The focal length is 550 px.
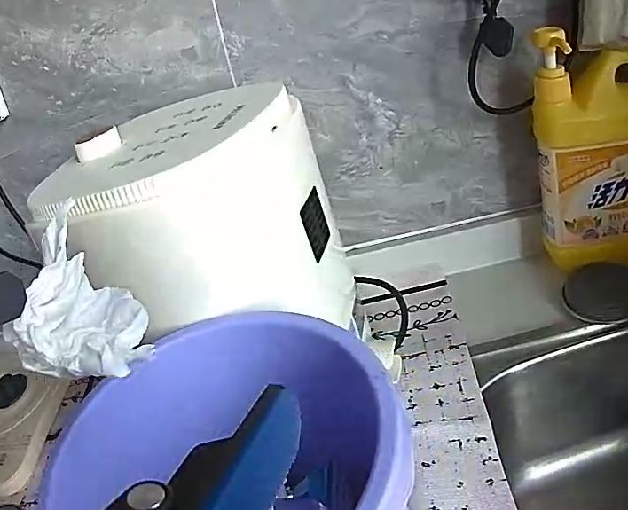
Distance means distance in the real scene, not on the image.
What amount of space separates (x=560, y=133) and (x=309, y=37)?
0.242m

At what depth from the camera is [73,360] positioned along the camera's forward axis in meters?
0.192

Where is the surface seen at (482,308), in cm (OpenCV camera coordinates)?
(16.2, 5.2, 50.8)

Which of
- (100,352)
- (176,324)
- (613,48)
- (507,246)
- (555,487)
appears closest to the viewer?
(100,352)

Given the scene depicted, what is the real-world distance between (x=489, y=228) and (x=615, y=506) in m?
0.317

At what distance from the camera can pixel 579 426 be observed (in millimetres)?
470

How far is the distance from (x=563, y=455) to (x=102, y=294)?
0.462 m

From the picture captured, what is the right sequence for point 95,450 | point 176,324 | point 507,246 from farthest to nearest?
point 507,246 → point 176,324 → point 95,450

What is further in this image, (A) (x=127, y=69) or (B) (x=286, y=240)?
(A) (x=127, y=69)

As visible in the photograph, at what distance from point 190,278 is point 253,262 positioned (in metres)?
0.040

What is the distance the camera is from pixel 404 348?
1.627ft

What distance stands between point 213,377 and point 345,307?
14.1cm

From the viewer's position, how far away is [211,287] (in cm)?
32.4

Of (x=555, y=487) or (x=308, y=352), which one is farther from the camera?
(x=555, y=487)

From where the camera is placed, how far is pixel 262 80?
495mm

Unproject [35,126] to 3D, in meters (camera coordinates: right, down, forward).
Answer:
(-0.309, -0.130, 0.523)

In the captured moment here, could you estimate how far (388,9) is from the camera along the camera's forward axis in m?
0.454

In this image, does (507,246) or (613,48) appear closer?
(613,48)

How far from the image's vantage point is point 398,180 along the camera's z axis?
0.539 m

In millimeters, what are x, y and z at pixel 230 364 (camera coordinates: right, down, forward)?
(-52, 65, 324)

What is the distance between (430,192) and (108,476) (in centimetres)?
40.3

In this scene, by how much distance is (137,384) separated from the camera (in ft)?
1.023

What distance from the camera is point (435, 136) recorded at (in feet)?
1.684
